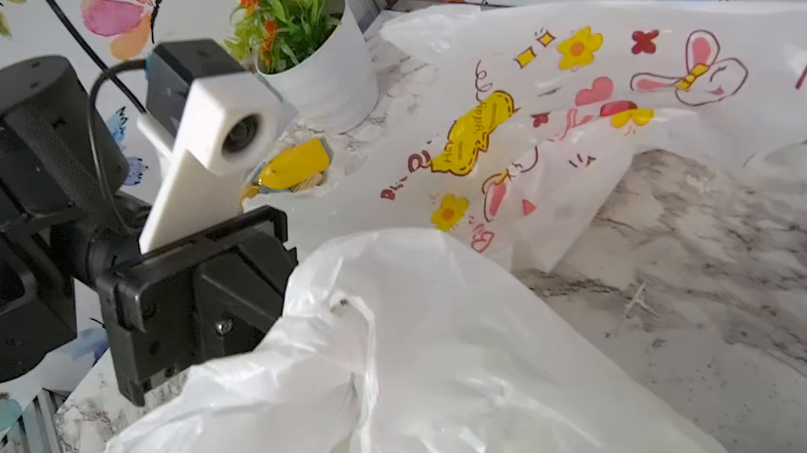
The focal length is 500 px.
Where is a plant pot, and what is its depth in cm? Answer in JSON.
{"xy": [332, 90], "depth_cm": 58.1}
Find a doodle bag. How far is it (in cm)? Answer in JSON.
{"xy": [582, 84], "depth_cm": 41.2}
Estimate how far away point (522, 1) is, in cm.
61.2
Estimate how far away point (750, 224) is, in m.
0.350
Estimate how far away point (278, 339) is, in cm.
16.0
